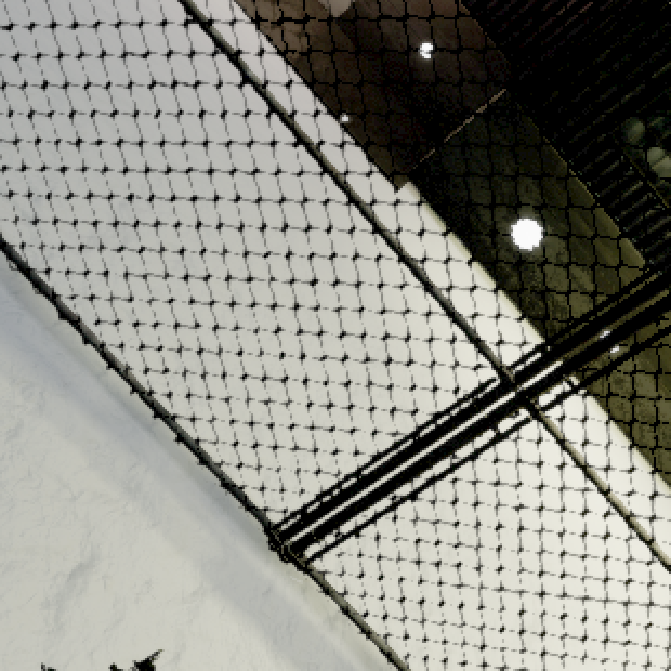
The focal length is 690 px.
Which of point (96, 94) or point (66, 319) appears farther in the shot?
point (96, 94)

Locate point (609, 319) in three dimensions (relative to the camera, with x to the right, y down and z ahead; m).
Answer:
(1.04, -0.06, 2.50)

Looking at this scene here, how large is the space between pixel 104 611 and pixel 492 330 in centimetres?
499

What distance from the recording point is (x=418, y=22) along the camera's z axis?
876cm

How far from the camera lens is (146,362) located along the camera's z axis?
356 centimetres

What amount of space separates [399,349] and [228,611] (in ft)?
8.59

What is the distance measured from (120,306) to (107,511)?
3.44 ft

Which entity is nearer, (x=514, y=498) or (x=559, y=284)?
(x=514, y=498)

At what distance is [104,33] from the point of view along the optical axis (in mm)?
4892

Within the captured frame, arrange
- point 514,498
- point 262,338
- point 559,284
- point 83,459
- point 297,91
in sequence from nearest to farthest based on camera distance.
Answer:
point 83,459
point 262,338
point 514,498
point 297,91
point 559,284

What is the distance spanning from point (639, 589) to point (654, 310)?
4606 millimetres

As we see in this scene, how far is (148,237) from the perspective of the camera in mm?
4059

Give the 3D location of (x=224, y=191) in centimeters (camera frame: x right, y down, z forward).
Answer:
(-73, -101, 486)

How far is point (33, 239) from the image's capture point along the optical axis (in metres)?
3.47

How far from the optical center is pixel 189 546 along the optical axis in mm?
3193

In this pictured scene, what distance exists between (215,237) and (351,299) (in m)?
1.22

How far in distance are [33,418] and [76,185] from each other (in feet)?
4.72

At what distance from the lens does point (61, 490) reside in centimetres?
293

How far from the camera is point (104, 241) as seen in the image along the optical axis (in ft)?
12.5

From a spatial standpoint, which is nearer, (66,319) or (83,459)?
(83,459)

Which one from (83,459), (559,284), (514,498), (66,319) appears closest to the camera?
(83,459)

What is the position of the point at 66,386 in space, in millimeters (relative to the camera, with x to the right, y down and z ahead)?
(-1086, 179, 3196)

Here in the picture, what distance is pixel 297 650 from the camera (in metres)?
3.29
